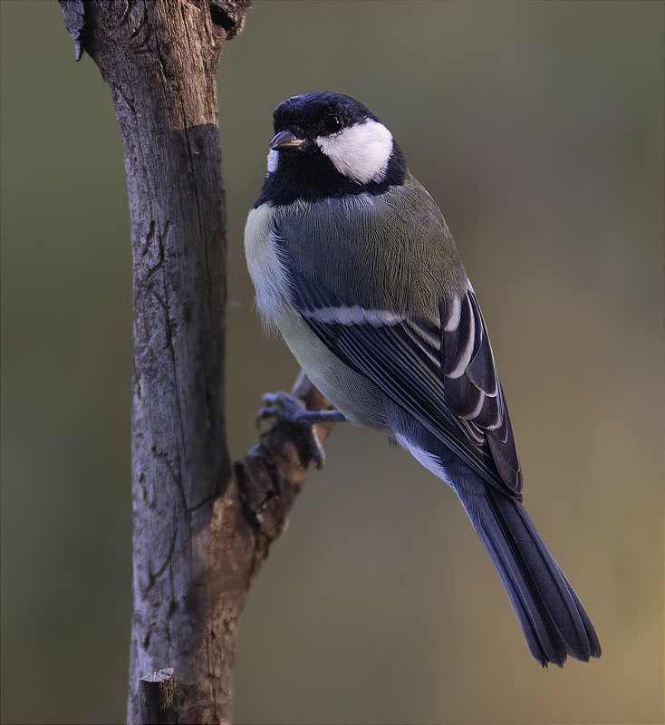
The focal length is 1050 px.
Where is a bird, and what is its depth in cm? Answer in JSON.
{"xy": [399, 335], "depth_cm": 22.3}
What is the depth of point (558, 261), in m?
0.29
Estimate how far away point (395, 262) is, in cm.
22.1
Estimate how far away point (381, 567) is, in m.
0.28
